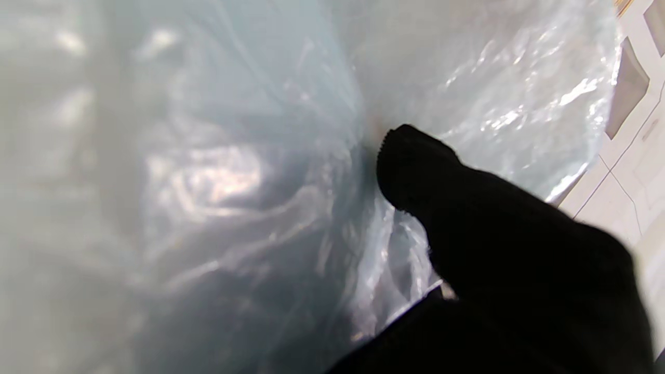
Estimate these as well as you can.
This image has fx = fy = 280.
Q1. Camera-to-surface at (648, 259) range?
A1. 63.3 centimetres

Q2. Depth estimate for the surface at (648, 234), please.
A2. 62.6 centimetres

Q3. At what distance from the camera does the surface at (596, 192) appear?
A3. 57.7 centimetres

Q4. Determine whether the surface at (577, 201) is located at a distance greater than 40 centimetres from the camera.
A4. Yes

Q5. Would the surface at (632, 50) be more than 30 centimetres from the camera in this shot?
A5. Yes

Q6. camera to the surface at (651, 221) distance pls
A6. 62.7 centimetres

